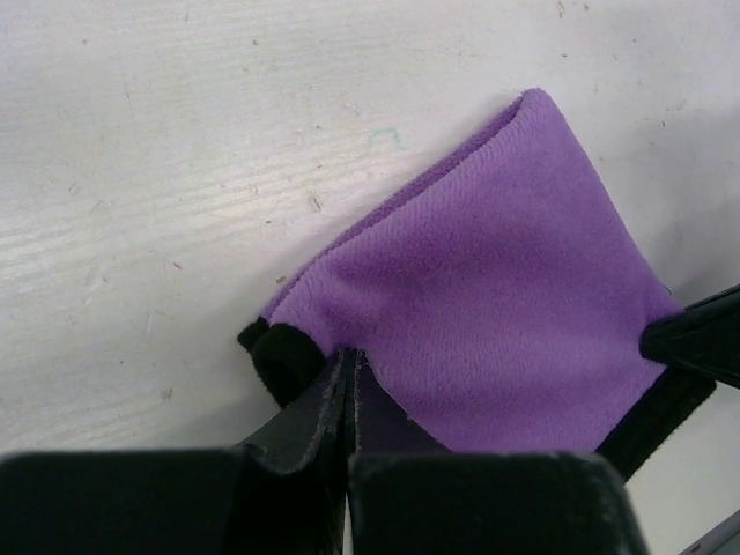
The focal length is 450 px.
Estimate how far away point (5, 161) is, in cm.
12.6
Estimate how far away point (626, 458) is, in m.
0.180
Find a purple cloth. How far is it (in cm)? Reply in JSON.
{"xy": [497, 291], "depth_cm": 17.0}
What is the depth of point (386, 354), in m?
0.154
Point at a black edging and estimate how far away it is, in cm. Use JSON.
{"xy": [679, 390], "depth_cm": 18.9}
